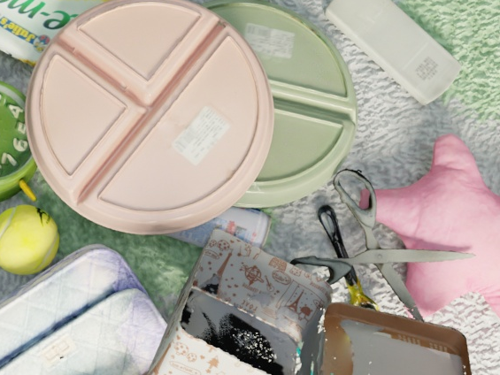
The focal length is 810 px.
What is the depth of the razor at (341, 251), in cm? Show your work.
Edge pixels: (320, 206), (366, 308)
True size across the view ≈ 11.1 cm
Apparent size = √((366 − 320)² + (308 − 206)²) = 112 px
Distance from the camera = focal length × true size / apparent size = 810 × 11.1 / 112 = 80.3 cm
